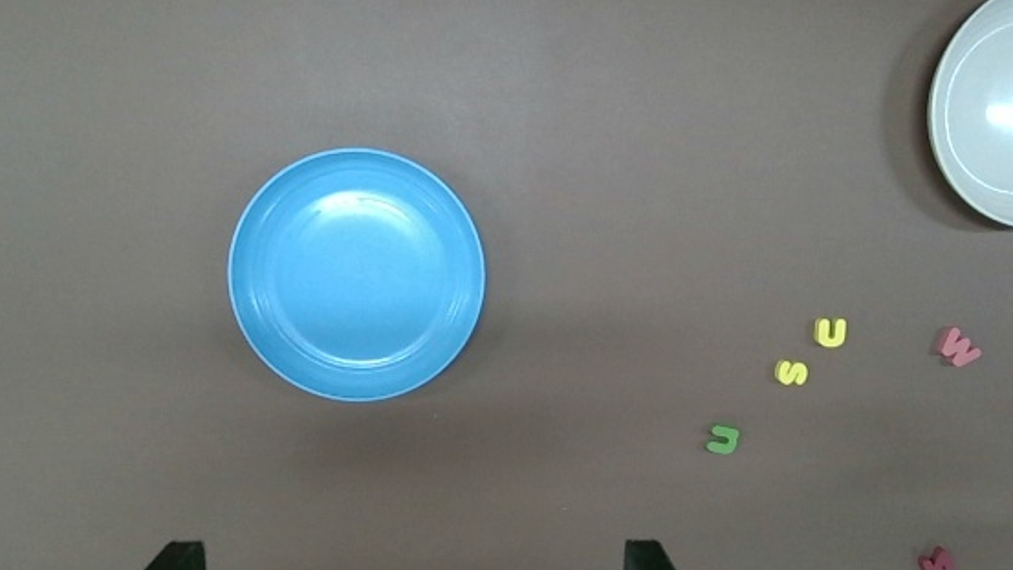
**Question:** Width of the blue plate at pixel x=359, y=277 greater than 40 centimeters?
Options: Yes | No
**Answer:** No

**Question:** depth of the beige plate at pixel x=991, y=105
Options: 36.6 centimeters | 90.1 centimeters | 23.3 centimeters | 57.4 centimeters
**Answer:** 57.4 centimeters

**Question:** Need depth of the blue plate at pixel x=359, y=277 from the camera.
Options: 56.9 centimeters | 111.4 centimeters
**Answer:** 56.9 centimeters

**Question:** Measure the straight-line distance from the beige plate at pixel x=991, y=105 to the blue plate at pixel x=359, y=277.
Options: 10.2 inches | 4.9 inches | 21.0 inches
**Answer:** 21.0 inches

